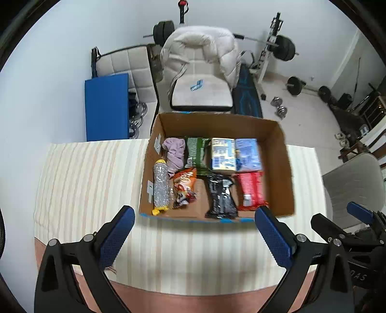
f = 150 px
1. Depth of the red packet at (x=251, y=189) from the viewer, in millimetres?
351 mm
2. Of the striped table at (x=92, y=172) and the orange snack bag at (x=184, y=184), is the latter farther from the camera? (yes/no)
no
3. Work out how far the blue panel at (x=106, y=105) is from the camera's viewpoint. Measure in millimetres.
719 mm
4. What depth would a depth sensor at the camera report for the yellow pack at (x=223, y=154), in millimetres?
379 mm
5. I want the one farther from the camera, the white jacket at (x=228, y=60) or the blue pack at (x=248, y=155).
the white jacket
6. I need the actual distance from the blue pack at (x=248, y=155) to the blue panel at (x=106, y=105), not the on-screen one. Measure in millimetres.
809 mm
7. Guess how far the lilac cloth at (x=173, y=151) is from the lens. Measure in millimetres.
383 mm
